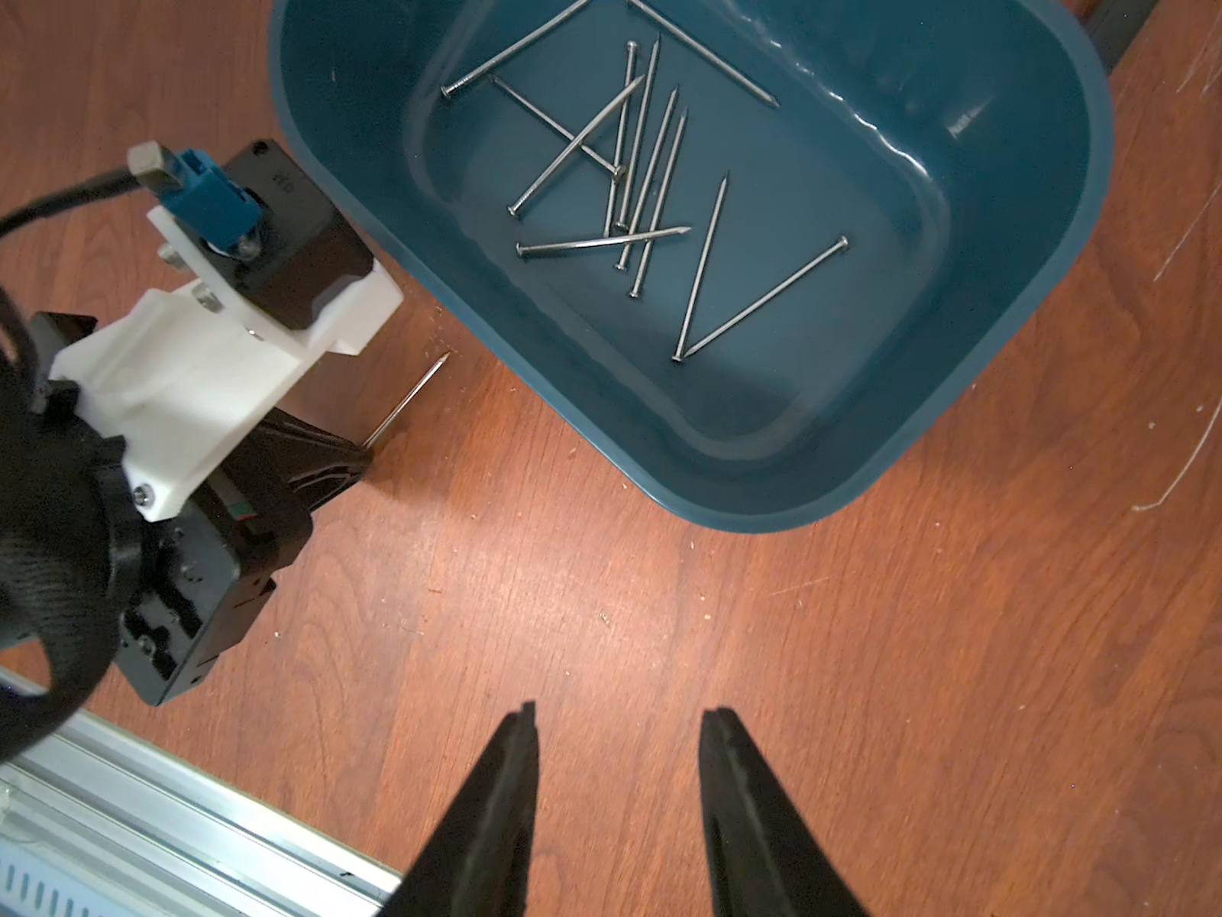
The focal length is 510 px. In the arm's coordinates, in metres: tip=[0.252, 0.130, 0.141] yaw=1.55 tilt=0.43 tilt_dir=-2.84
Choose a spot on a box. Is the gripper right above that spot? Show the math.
Box: at (1065, 238)
Going straight down, the gripper lands at: (675, 562)
Gap right in the image ~ 0.104 m
Gap up in the image ~ 0.102 m
Image right, in the arm's axes = (cos(yaw), sin(yaw)) = (cos(1.55), sin(1.55)) = (0.021, 1.000)
Image up, in the arm's axes = (-sin(yaw), cos(yaw)) = (-1.000, 0.021)
Move = gap right * image right + gap up * image up = 0.104 * (0.021, 1.000) + 0.102 * (-1.000, 0.021) = (-0.100, 0.106) m
Target = tip + move = (0.252, 0.130) + (-0.100, 0.106) = (0.152, 0.236) m
Length of the move = sqrt((-0.100)**2 + 0.106**2) = 0.146 m
Lined up (within 0.02 m)? 0.146 >= 0.02, so no
